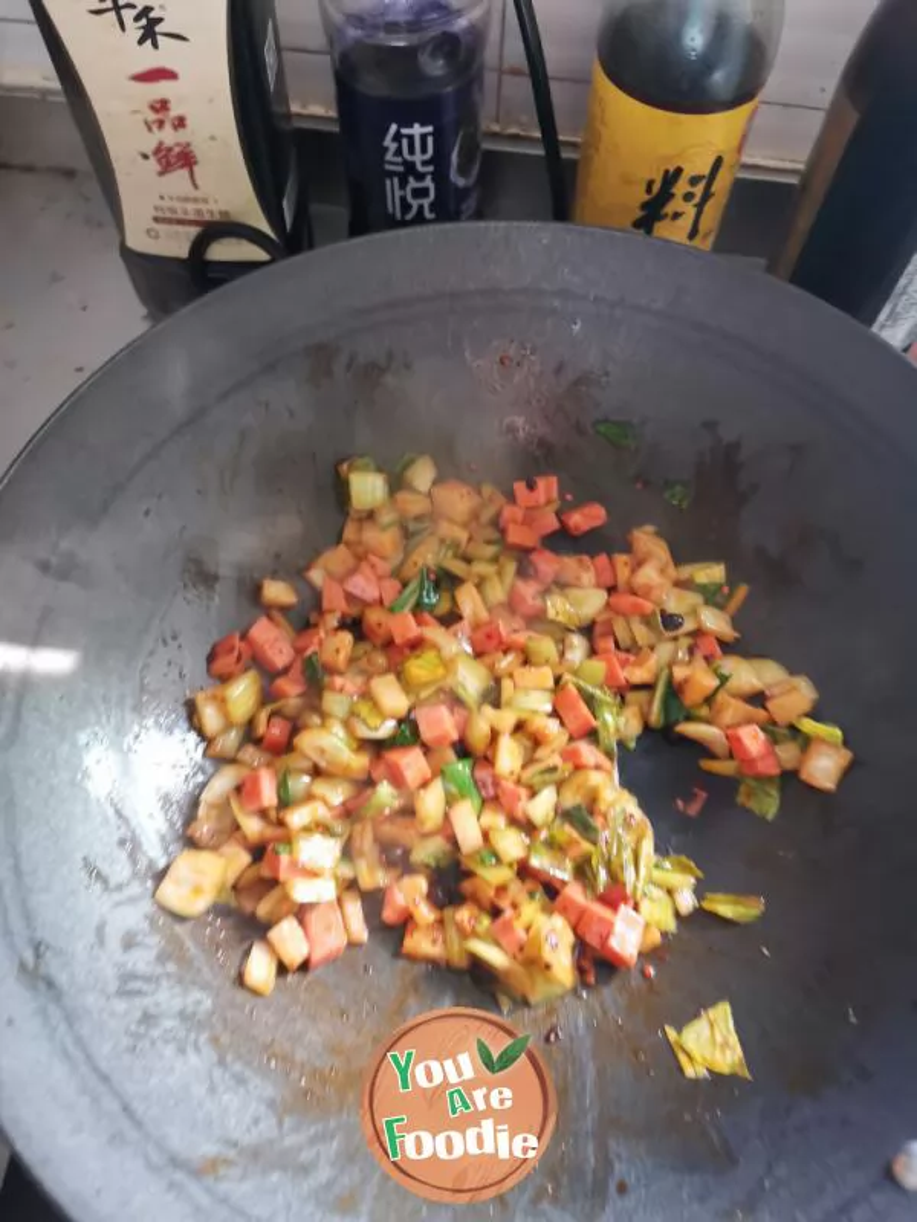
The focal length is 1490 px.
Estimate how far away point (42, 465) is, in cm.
54.7
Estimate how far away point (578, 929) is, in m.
0.59
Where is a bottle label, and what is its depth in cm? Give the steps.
Pixel: (657, 165)
Edges: (583, 150), (732, 181)
Size in pixels = √((732 - 583)² + (181 - 150)²) = 152 px
Actual size ≈ 6.2 cm
Distance from the camera = focal length × actual size / size in pixels = 1490 × 6.2 / 152 = 60.8 cm
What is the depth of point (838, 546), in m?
0.60
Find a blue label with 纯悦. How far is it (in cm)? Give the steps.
Pixel: (411, 155)
Edges: (350, 202), (482, 96)
Size in pixels = √((482 - 350)² + (202 - 96)²) = 169 px
Actual size ≈ 6.9 cm
Distance from the camera = focal length × actual size / size in pixels = 1490 × 6.9 / 169 = 60.8 cm
